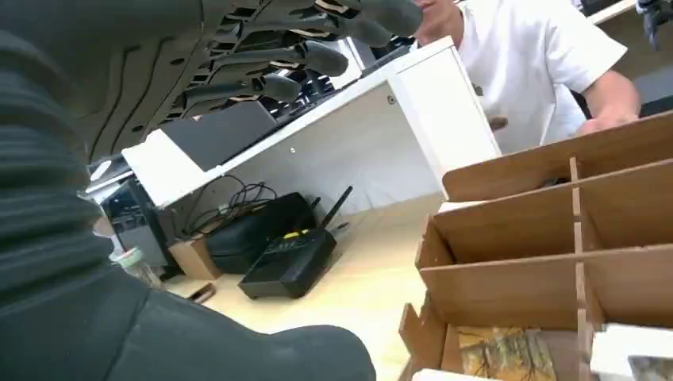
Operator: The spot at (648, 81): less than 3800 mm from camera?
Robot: Yep
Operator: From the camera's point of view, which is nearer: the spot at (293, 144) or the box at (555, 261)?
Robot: box at (555, 261)
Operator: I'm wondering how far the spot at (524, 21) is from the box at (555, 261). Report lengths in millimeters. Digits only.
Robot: 717
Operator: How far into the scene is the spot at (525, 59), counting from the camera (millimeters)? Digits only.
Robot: 754
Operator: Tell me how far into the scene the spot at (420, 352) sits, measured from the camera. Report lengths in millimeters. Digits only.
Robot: 233
